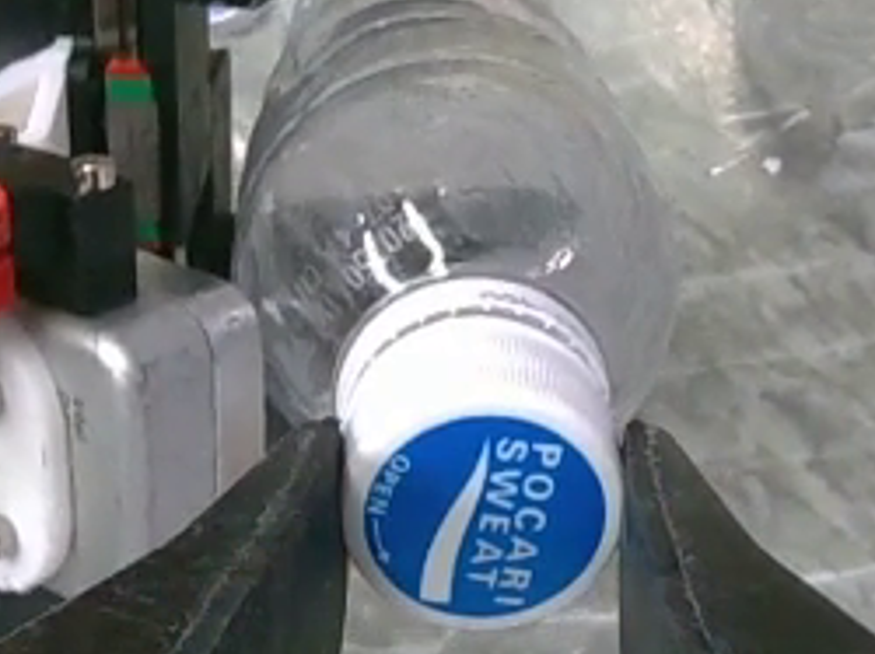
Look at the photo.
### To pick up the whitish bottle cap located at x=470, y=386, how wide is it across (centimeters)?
about 2.6 cm

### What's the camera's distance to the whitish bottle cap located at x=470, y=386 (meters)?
about 0.136 m

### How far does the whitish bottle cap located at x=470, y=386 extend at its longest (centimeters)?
about 3.8 cm

